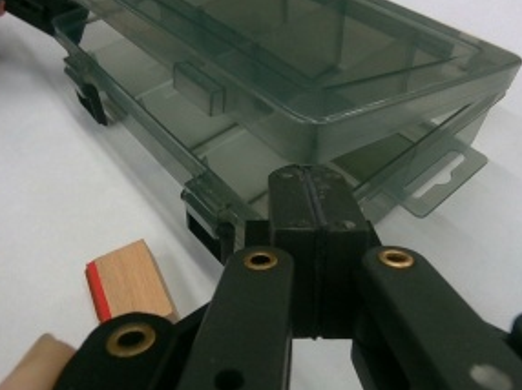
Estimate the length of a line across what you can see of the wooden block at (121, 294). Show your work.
Actual size: about 2.4 cm
Opposite edges: (95, 305), (161, 279)
Size in pixels = sqrt((161 - 95)^2 + (305 - 279)^2) = 71 px
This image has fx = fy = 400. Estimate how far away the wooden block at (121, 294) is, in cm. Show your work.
Depth = focal length * actual size / size in pixels = 400 * 2.4 / 71 = 13.5 cm
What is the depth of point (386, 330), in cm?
6.3
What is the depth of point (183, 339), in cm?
6.1
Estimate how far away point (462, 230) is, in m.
0.17
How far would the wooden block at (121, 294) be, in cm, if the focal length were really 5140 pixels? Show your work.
Depth = focal length * actual size / size in pixels = 5140 * 2.4 / 71 = 173.7 cm
